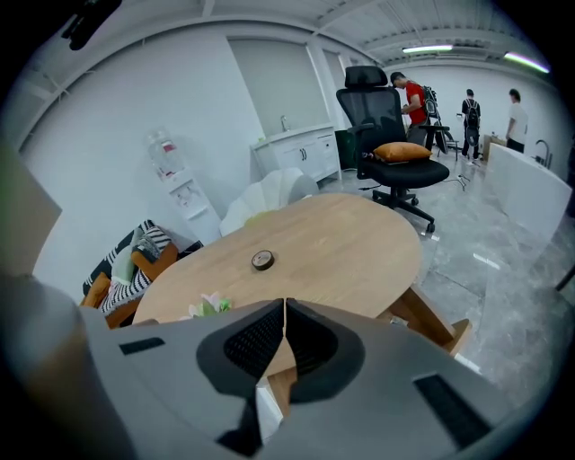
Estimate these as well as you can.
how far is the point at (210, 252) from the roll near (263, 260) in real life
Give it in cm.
26.4 cm
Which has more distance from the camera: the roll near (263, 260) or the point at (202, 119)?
the point at (202, 119)
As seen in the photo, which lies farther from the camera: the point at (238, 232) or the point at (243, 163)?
the point at (243, 163)
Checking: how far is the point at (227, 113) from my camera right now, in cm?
112.6 cm
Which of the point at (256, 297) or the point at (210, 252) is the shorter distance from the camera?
the point at (256, 297)
